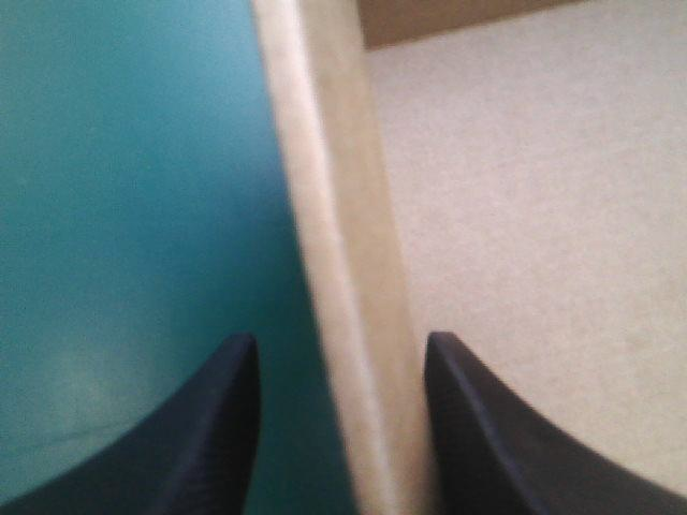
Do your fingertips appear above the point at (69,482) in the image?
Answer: Yes.
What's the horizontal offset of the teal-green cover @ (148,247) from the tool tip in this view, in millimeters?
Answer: 52 mm left.
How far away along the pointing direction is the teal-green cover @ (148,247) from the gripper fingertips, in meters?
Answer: The teal-green cover @ (148,247) is 0.032 m ahead.
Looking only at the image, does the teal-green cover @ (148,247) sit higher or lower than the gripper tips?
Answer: The teal-green cover @ (148,247) is higher in the image.
